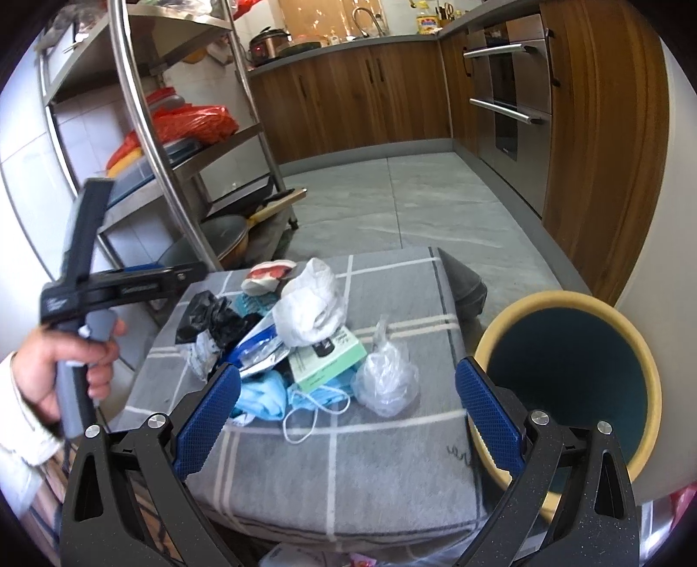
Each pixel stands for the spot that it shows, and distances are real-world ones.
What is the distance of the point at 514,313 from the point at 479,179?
3.638 ft

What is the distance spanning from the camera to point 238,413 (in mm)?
254

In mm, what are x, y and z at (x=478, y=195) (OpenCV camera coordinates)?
(545, -393, 992)

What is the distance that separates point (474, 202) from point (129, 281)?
110.0 cm

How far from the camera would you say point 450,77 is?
1043 millimetres

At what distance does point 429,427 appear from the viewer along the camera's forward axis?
22.7 centimetres

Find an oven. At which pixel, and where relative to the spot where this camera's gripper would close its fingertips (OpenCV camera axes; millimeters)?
[505, 96], offset (507, -660, 462)

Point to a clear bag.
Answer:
(385, 380)

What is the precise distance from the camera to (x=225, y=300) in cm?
32.0

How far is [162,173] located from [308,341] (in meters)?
0.415

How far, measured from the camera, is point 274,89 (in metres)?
1.245

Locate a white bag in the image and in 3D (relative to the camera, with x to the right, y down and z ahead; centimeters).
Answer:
[309,305], at (-3.9, 1.7, 26.3)

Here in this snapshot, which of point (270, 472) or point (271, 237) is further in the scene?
point (271, 237)

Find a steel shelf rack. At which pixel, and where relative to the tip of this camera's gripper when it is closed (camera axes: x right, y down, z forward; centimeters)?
(174, 175), offset (-32.6, -24.8, 26.1)

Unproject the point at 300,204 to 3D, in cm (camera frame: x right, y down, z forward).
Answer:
(-23.6, -41.4, 125.8)

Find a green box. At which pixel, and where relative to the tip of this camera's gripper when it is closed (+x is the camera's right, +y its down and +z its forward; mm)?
(326, 359), offset (-22, 28, 110)

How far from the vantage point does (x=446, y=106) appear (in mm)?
1247

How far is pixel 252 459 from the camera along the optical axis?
0.234m

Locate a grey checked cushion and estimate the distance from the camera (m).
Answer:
[339,471], 0.213 m

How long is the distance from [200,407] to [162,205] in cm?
98.8

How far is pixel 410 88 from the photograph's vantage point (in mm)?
1203

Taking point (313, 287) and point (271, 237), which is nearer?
point (313, 287)
